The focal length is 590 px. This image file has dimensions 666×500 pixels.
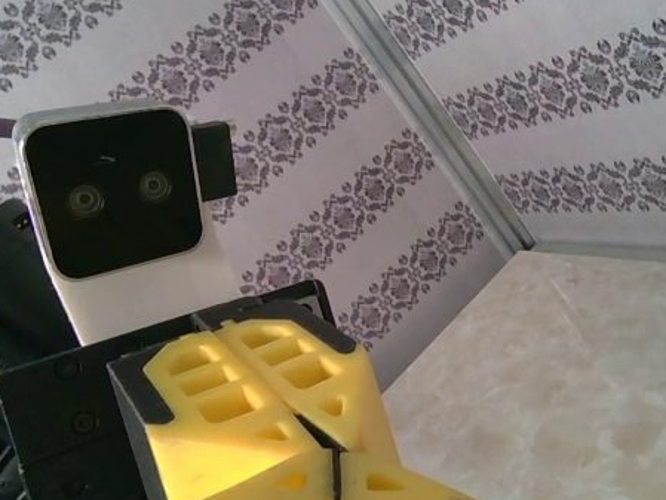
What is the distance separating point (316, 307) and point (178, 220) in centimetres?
5.6

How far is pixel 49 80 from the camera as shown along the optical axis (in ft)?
2.191

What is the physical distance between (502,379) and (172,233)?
0.540 meters

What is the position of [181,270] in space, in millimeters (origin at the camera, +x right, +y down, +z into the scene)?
(-45, 6, 176)

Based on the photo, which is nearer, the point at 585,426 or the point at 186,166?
the point at 186,166

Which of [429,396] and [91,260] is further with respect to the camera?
[429,396]

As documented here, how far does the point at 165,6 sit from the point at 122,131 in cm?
62.6

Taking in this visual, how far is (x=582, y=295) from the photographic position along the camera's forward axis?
659 mm

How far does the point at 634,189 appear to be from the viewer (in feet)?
2.077

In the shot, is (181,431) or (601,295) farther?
(601,295)

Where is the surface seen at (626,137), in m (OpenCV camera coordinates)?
(0.299, -0.115, 0.591)

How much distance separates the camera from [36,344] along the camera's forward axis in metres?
0.213

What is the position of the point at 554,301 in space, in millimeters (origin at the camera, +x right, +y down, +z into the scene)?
(262, 62, 687)

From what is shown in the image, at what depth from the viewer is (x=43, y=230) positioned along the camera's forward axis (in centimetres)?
15.3

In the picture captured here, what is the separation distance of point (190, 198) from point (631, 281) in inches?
22.90

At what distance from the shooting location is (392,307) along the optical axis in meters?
0.833

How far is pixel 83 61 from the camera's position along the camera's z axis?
67.9 centimetres

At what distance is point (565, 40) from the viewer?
0.566 m

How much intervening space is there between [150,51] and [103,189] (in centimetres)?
61.0

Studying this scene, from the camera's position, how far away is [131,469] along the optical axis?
0.157 meters

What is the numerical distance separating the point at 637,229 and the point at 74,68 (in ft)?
2.223

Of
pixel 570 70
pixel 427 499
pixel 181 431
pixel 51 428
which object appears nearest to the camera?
pixel 427 499

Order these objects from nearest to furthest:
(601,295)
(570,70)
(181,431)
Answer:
(181,431) → (570,70) → (601,295)
